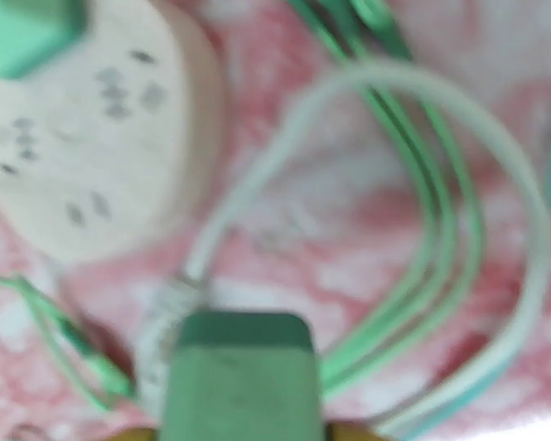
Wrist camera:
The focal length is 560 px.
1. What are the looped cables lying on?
a pink and white patterned surface
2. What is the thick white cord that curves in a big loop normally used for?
carrying electricity
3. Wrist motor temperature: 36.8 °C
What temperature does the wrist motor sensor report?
36.8 °C
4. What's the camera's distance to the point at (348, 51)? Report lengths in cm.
About 17 centimetres.
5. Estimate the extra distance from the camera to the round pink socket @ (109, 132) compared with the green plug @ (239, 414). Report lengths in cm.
It's 9 centimetres deeper.
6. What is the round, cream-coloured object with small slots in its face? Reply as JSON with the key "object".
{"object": "power socket"}
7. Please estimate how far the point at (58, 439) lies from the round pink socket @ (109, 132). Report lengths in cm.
Around 16 centimetres.
